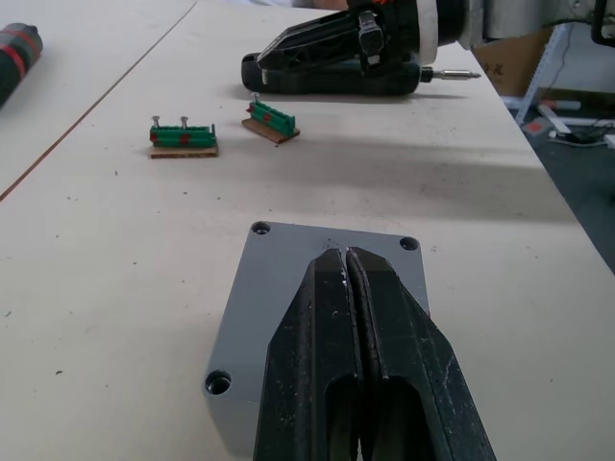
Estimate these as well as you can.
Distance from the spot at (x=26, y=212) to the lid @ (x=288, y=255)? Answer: It comes to 18.8 centimetres.
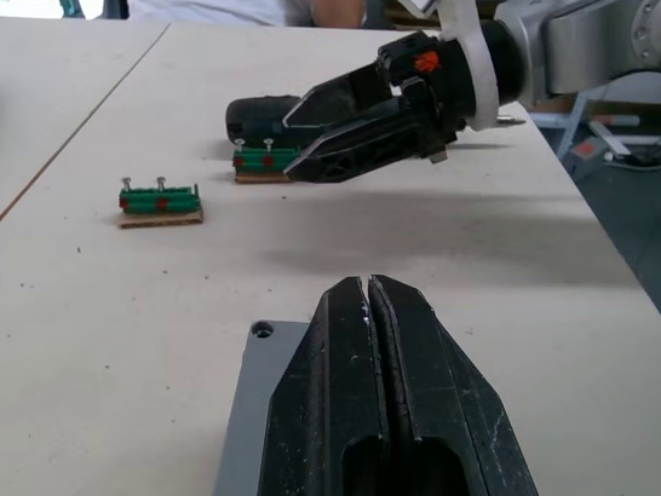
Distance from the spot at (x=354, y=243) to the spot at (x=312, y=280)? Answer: It comes to 3.8 centimetres.
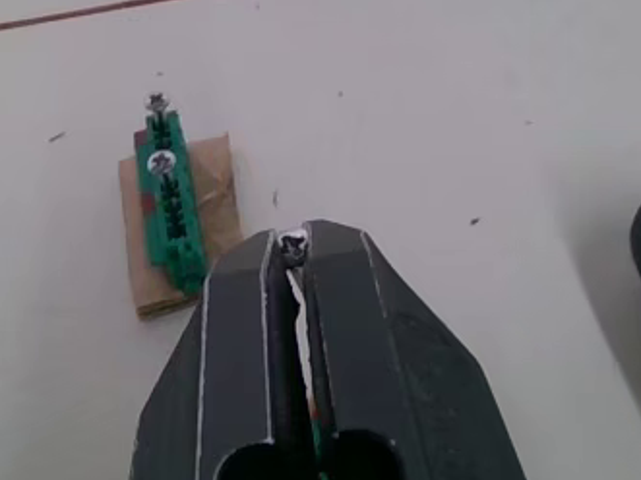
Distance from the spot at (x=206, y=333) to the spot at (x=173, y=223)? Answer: It comes to 8.7 centimetres.
